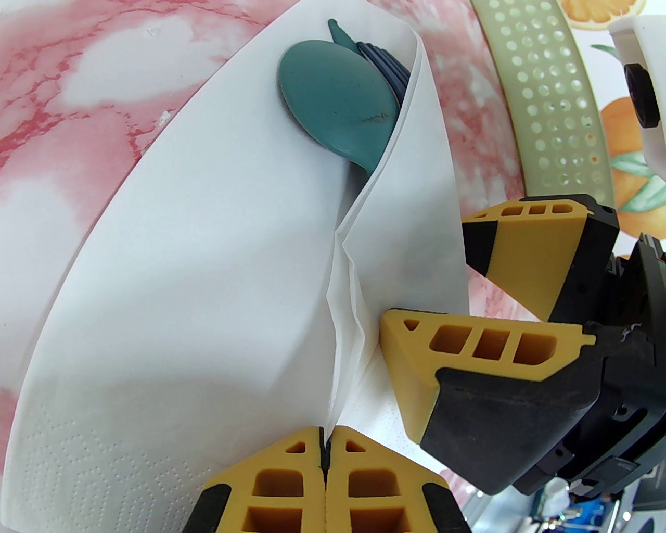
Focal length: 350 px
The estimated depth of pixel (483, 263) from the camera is 6 inches.
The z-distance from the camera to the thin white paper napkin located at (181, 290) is 3 inches.
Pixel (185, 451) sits 3 inches from the camera.
